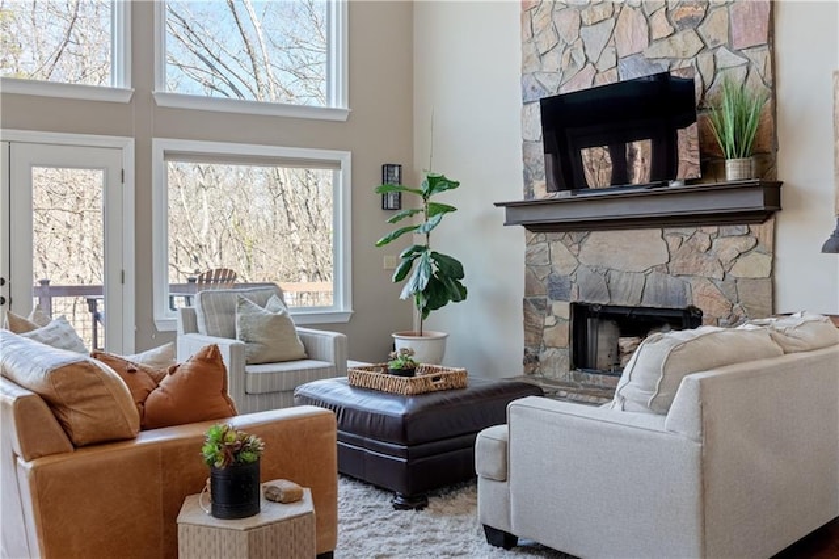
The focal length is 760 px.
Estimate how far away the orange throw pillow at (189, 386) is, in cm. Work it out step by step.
Opposite edges: (142, 423), (233, 402)
Real size ≈ 29.0 cm
Size in the image = √((233 − 142)² + (423 − 402)²) = 93 px
Depth = focal length × real size / size in the image = 760 × 29.0 / 93 = 237.0 cm
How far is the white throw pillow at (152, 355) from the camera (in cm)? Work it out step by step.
Opposite edges: (125, 358), (175, 343)
Real size ≈ 18.0 cm
Size in the image = √((175 − 125)² + (358 − 343)²) = 52 px
Depth = focal length × real size / size in the image = 760 × 18.0 / 52 = 263.1 cm
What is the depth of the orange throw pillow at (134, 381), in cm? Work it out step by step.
Opposite edges: (90, 354), (160, 381)
Real size ≈ 23.2 cm
Size in the image = √((160 − 90)² + (381 − 354)²) = 75 px
Depth = focal length × real size / size in the image = 760 × 23.2 / 75 = 235.1 cm
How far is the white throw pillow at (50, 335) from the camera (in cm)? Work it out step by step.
Opposite edges: (24, 333), (88, 354)
Real size ≈ 26.3 cm
Size in the image = √((88 − 24)² + (354 − 333)²) = 67 px
Depth = focal length × real size / size in the image = 760 × 26.3 / 67 = 298.3 cm
